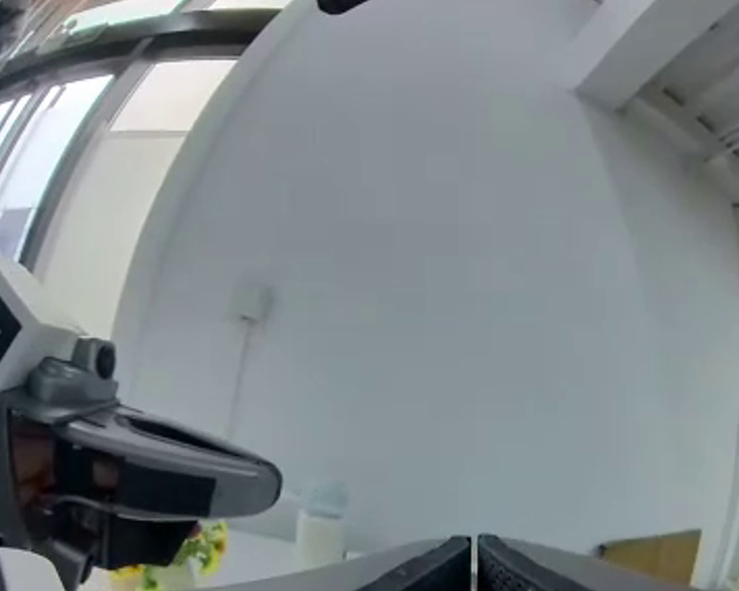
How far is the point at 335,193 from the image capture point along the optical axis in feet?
2.886

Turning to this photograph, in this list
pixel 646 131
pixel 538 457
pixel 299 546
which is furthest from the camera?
pixel 646 131

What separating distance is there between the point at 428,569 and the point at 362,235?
0.810m

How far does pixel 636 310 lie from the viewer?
0.789m

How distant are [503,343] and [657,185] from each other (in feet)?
3.295

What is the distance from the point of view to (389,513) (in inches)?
25.02

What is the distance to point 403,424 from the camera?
70.1cm

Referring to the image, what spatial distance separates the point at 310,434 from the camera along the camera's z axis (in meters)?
0.701

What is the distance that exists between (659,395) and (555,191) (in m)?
0.764

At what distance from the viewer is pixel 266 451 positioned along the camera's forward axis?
2.273 feet

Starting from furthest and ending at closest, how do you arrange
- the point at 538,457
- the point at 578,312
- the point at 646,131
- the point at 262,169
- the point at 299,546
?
1. the point at 646,131
2. the point at 262,169
3. the point at 578,312
4. the point at 538,457
5. the point at 299,546

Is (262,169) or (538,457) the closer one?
(538,457)

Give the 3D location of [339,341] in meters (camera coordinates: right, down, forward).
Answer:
(-0.073, 0.106, 0.765)

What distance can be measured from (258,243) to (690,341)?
4.721ft

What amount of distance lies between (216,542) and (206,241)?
2.319ft

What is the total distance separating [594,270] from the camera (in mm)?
824

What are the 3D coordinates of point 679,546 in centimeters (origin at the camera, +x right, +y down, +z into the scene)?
(107.9, 85.8, 51.2)

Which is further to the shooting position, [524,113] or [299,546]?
[524,113]

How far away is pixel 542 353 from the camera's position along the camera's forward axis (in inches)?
29.42

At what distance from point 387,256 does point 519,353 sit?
42.8 centimetres

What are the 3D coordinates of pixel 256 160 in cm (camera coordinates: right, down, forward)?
(-32.1, -37.8, 91.6)

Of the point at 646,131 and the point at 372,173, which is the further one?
the point at 646,131

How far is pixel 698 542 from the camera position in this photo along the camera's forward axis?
1.655ft
